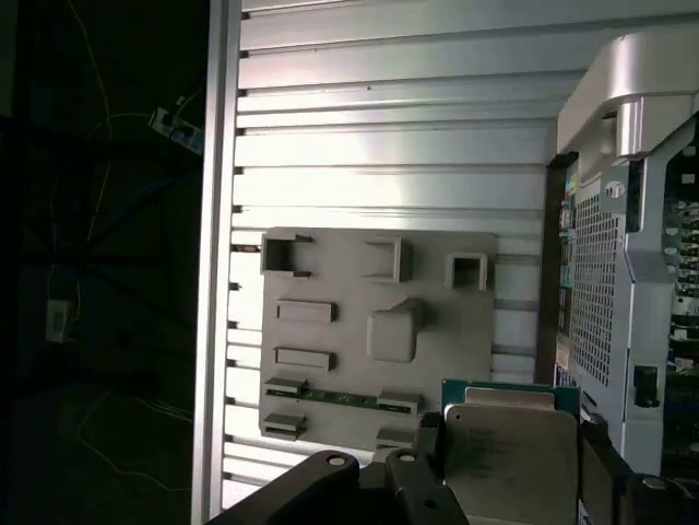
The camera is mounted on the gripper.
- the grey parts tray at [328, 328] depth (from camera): 0.413 metres.
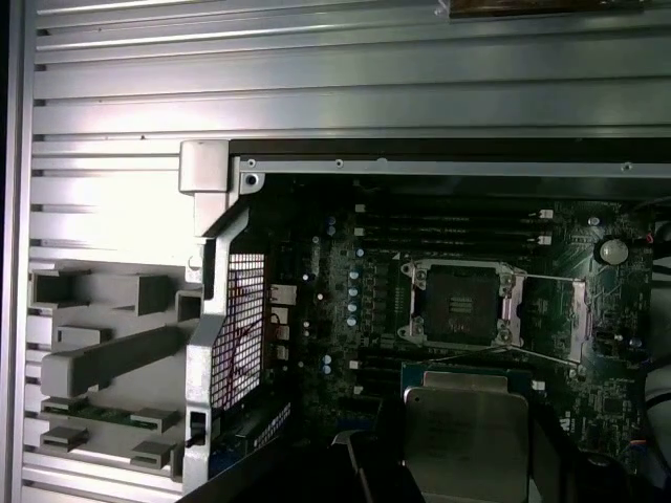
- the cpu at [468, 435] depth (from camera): 0.131 metres.
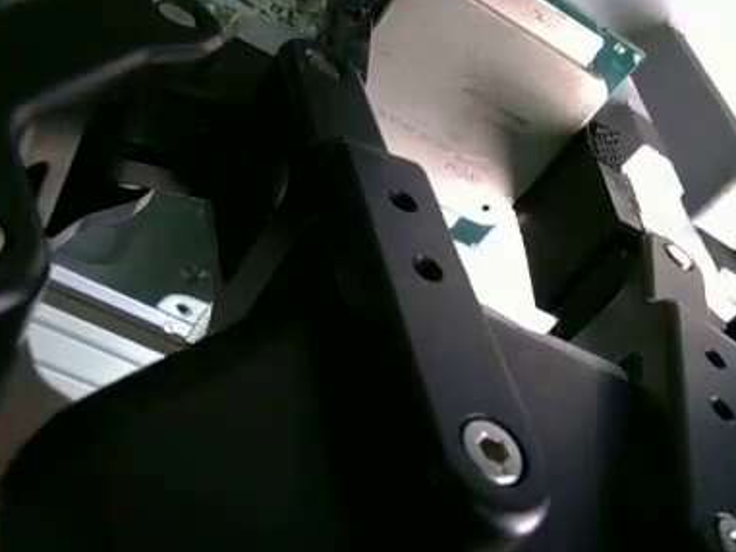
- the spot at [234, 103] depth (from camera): 0.109 metres.
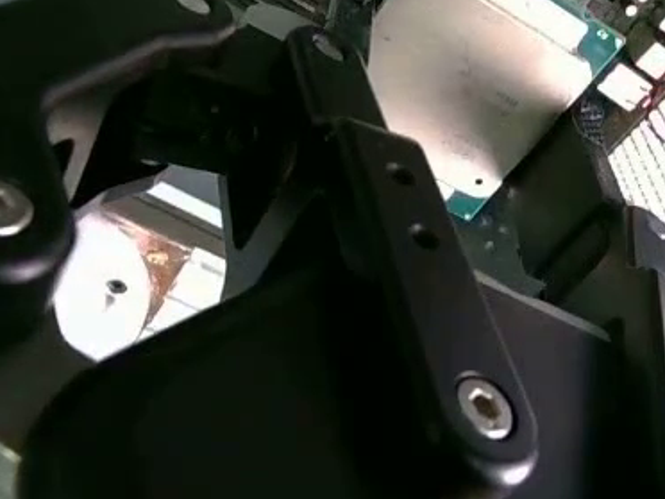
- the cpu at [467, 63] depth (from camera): 0.139 metres.
